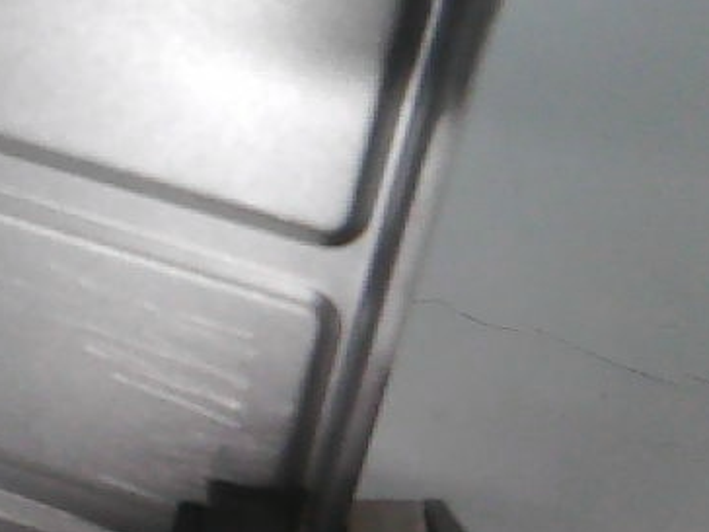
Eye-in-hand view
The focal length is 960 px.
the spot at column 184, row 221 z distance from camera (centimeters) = 11
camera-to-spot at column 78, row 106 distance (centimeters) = 11
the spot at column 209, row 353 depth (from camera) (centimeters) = 11
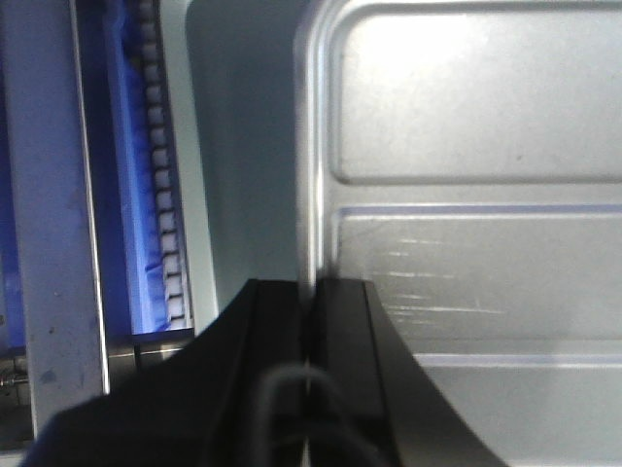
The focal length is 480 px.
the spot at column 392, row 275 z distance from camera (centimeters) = 12
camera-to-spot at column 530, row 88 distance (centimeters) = 12
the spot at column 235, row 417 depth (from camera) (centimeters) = 7
